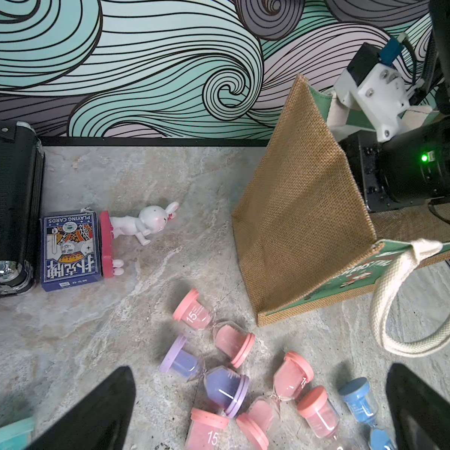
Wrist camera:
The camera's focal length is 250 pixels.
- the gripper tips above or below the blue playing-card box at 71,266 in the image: below
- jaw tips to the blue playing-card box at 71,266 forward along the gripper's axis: 19.2 centimetres
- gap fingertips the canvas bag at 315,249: 16.2 centimetres
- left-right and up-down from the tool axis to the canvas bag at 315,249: 5.5 centimetres to the right, then 3.8 centimetres down
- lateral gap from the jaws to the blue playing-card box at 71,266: 22.8 centimetres to the left
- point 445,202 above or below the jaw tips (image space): above
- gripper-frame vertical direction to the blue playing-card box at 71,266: down
